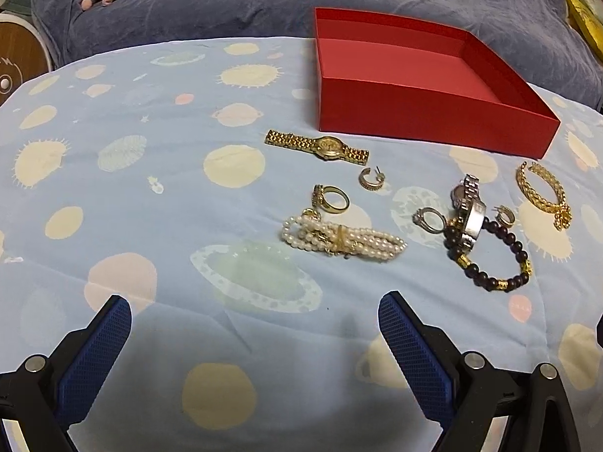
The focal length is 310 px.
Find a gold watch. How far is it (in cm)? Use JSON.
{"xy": [327, 147], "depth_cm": 21.6}
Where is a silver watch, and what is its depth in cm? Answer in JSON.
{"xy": [467, 203], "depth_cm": 16.4}
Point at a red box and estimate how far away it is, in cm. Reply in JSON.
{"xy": [407, 78], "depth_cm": 29.9}
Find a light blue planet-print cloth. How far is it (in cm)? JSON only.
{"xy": [255, 396], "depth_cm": 12.0}
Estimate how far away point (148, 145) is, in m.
0.241
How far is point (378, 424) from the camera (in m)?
0.105
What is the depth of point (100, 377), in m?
0.078
